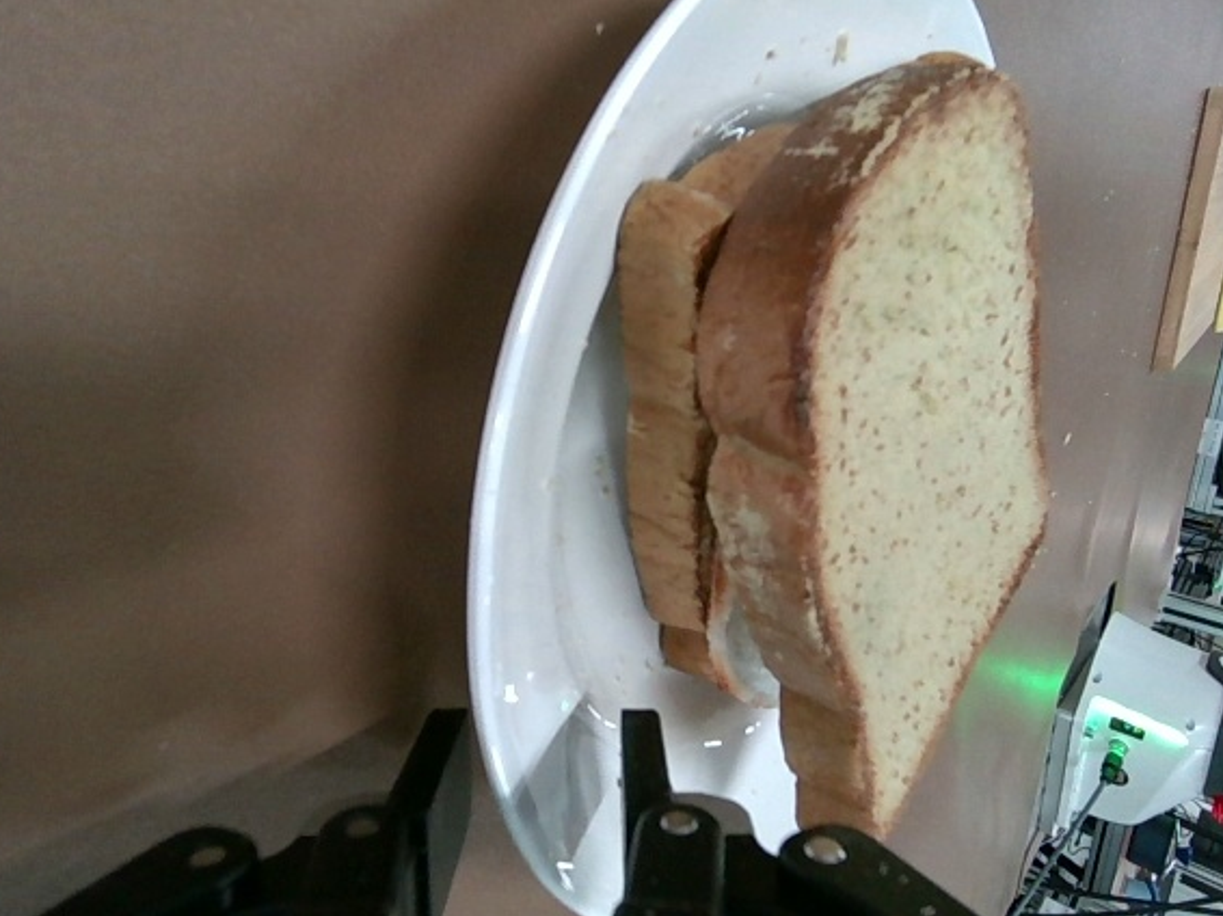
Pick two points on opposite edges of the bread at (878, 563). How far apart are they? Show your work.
Physical span ≈ 14.7 cm
Edge pixels: (853, 88), (893, 823)
Apparent span = √((893 - 853)² + (823 - 88)²) = 736 px
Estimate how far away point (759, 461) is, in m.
0.134
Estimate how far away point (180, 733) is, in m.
0.123
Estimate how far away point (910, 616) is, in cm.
17.0
